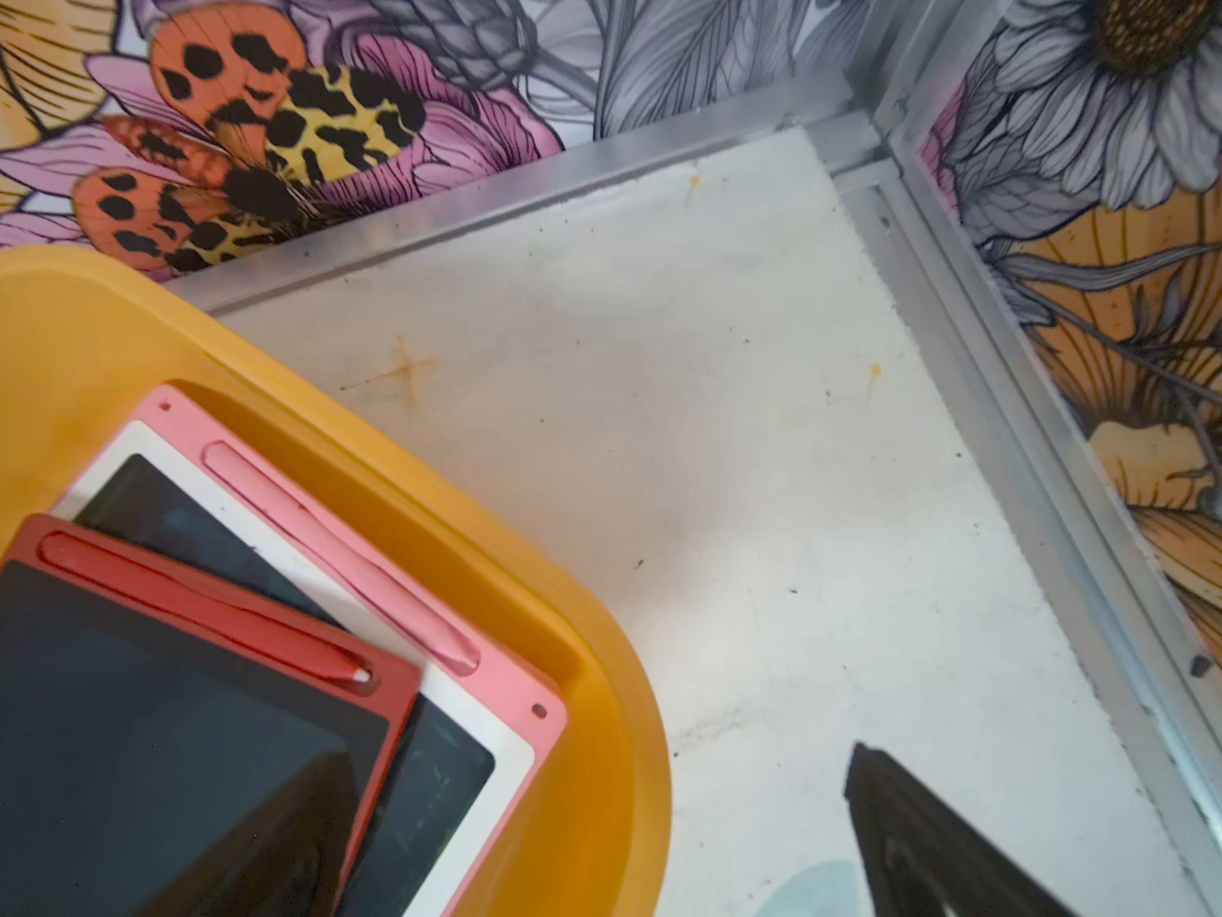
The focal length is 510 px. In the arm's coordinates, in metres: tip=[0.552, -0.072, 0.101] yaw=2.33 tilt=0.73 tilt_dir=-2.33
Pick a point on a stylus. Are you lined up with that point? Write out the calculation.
Stylus: at (383, 594)
Spot straight below the gripper: (609, 745)
Offset right in the image ~ -0.079 m
Offset up in the image ~ 0.035 m
Image right, in the arm's axes = (cos(yaw), sin(yaw)) = (cos(2.33), sin(2.33)) = (-0.688, 0.725)
Image up, in the arm's axes = (-sin(yaw), cos(yaw)) = (-0.725, -0.688)
Move = offset right * image right + offset up * image up = -0.079 * (-0.688, 0.725) + 0.035 * (-0.725, -0.688) = (0.029, -0.081) m
Goal = tip + move = (0.552, -0.072) + (0.029, -0.081) = (0.581, -0.153) m
Length of the move = sqrt(0.029**2 + (-0.081)**2) = 0.086 m
Lined up (within 0.02 m)? 0.086 >= 0.02, so no
